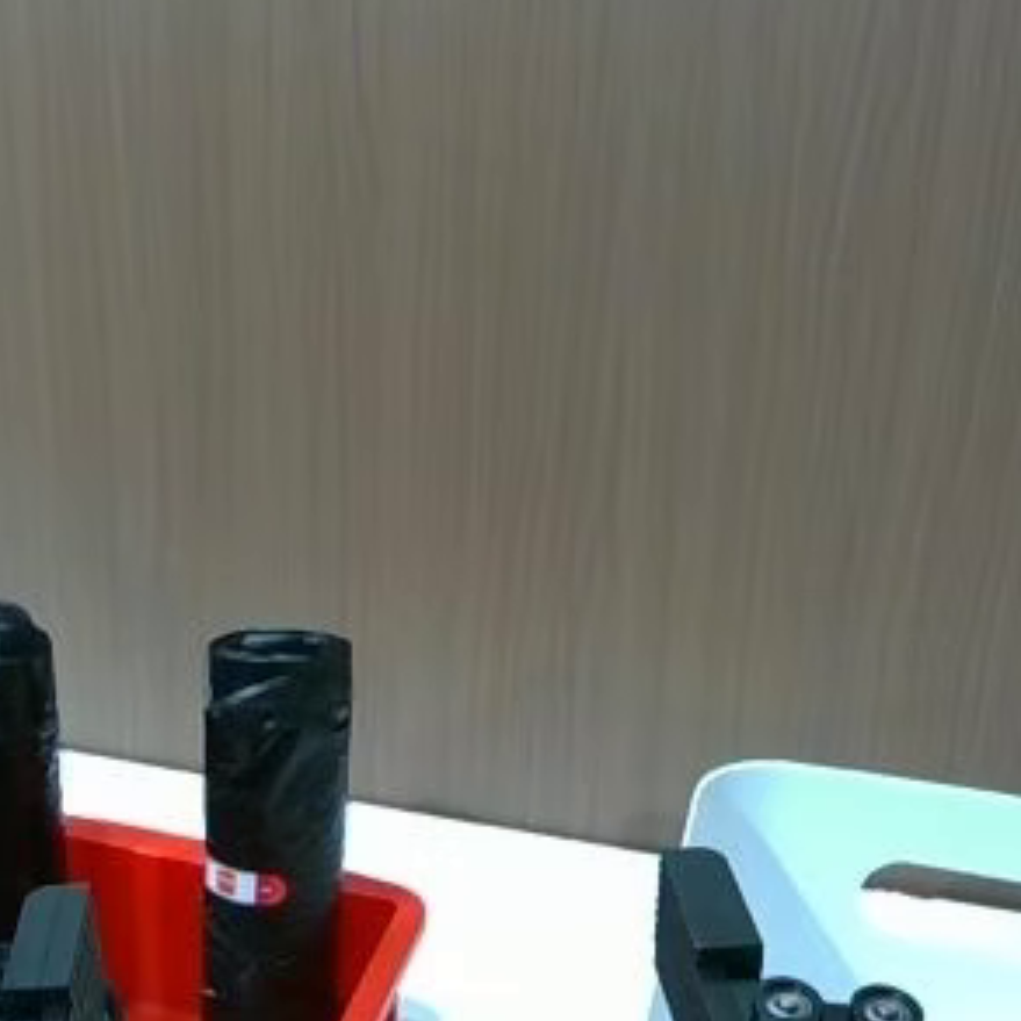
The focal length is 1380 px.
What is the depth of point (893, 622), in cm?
55.3
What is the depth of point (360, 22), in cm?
54.5
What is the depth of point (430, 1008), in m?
0.517
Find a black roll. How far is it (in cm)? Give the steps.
Pixel: (277, 719)
Edges: (208, 880), (337, 882)
Size in pixels = √((337 - 208)² + (882 - 880)²) = 129 px
Actual size ≈ 4.1 cm
Depth = focal length × actual size / size in pixels = 1380 × 4.1 / 129 = 43.9 cm
